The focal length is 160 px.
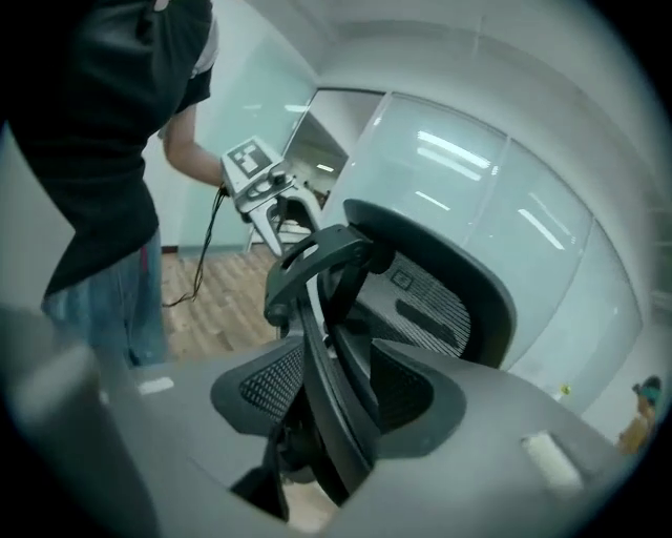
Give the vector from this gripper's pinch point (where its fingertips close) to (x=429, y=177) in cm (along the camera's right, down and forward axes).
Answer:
(69.7, -71.0, 88.3)

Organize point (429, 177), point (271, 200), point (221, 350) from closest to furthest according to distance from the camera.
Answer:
point (271, 200) → point (221, 350) → point (429, 177)

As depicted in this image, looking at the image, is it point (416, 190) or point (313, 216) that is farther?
point (416, 190)

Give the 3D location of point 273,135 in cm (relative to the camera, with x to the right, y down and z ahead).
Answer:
(-66.4, -136.9, 132.0)

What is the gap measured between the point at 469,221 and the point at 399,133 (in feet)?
2.891

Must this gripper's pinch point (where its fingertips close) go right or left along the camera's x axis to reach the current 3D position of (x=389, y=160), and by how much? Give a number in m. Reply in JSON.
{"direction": "right", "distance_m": 0.424}

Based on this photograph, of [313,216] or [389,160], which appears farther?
[389,160]

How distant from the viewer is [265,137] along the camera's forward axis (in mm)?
1272

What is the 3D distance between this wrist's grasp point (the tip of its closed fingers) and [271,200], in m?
0.238

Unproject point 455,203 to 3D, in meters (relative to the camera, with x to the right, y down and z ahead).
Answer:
(0.844, -0.445, 0.937)

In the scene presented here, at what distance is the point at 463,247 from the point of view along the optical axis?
0.944 m

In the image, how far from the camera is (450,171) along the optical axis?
91.3 cm

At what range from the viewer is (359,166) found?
1210 millimetres

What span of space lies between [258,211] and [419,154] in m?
1.317

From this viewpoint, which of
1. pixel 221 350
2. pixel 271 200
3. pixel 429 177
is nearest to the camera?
pixel 271 200

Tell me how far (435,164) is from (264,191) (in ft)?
4.210

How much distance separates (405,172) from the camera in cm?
106.4

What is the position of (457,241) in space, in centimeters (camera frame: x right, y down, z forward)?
(85.3, -17.3, 96.2)

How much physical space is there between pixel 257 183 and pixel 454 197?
125.0 cm

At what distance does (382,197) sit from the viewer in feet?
3.833

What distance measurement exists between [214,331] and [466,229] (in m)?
1.894

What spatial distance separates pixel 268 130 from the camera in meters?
1.250

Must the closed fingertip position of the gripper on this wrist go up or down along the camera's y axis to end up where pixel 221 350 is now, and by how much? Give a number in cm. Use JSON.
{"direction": "down", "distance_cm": 49.2}

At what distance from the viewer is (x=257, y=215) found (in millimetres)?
236

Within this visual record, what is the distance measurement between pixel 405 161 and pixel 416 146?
0.156m

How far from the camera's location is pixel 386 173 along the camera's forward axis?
1.127 m
